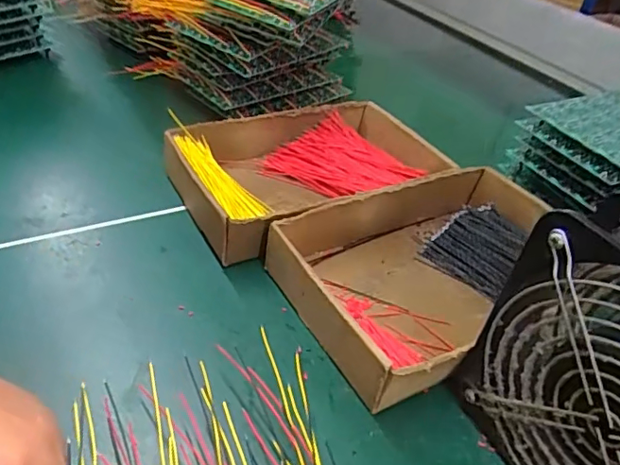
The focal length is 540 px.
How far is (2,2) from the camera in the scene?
615 millimetres

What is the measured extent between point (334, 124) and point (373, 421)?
1.070ft

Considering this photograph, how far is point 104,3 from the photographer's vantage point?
2.291ft

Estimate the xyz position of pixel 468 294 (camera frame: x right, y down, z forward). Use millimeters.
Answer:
(123, 48, 428)

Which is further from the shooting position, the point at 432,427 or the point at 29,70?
the point at 29,70

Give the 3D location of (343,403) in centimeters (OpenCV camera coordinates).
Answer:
(2.1, 10.6, 33.5)

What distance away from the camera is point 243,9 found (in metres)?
0.514

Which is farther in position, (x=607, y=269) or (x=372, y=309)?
(x=372, y=309)

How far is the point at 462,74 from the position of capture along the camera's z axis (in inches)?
42.17

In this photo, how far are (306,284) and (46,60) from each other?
55.1 cm

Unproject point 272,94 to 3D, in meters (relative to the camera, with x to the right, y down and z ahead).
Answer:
(-0.043, -0.159, 0.616)

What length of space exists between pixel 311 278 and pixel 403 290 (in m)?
0.103

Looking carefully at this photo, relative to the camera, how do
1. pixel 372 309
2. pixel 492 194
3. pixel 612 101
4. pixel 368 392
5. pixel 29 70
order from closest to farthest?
1. pixel 368 392
2. pixel 372 309
3. pixel 492 194
4. pixel 612 101
5. pixel 29 70

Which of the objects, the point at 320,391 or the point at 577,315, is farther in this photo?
the point at 320,391

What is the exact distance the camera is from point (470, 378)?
1.107 ft

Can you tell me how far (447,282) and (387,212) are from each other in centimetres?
7.6

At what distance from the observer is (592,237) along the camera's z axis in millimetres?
250

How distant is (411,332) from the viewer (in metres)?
0.386

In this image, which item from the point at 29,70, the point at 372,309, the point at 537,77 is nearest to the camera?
the point at 372,309

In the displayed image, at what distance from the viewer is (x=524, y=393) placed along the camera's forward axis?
0.295m

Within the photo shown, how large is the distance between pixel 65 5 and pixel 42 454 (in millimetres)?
785

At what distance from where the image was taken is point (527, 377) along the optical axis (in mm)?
291

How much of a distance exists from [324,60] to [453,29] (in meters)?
0.609
